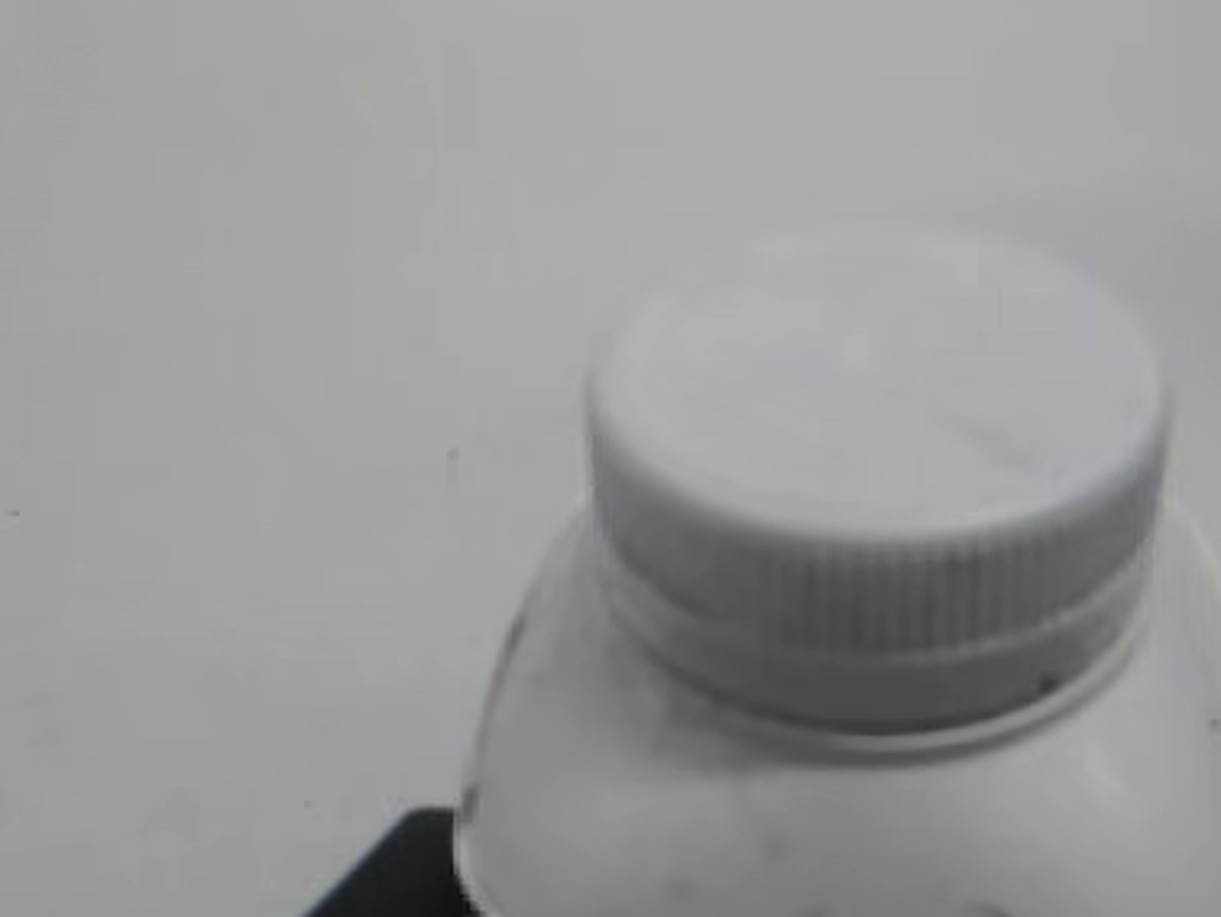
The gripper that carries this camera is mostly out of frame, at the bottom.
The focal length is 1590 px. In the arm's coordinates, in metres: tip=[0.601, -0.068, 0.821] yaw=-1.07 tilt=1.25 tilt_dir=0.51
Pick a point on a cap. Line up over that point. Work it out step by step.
Cap: pixel (879, 464)
Going straight down, the gripper lands at: (853, 879)
Gap right in the image ≈ 0.002 m
Gap up in the image ≈ -0.001 m
Image right, in the arm's axes = (cos(yaw), sin(yaw)) = (cos(-1.07), sin(-1.07)) = (0.480, -0.877)
Image up, in the arm's axes = (-sin(yaw), cos(yaw)) = (0.877, 0.480)
Move = gap right * image right + gap up * image up = 0.002 * (0.480, -0.877) + (-0.001) * (0.877, 0.480) = (0.000, -0.002) m
Target = tip + move = (0.601, -0.068) + (0.000, -0.002) = (0.601, -0.070) m
Length of the move = sqrt(0.000^2 + (-0.002)^2) = 0.002 m
Lined up already (within 0.02 m)? 0.002 < 0.02, so yes
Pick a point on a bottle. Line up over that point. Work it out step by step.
Bottle: pixel (856, 853)
Going straight down, the gripper lands at: (853, 879)
Gap right in the image ≈ 0.000 m
Gap up in the image ≈ -0.014 m
Image right, in the arm's axes = (cos(yaw), sin(yaw)) = (cos(-1.07), sin(-1.07)) = (0.480, -0.877)
Image up, in the arm's axes = (-sin(yaw), cos(yaw)) = (0.877, 0.480)
Move = gap right * image right + gap up * image up = 0.000 * (0.480, -0.877) + (-0.014) * (0.877, 0.480) = (-0.012, -0.007) m
Target = tip + move = (0.601, -0.068) + (-0.012, -0.007) = (0.589, -0.075) m
Length of the move = sqrt((-0.012)^2 + (-0.007)^2) = 0.014 m
Lined up already (within 0.02 m)? 0.014 < 0.02, so yes
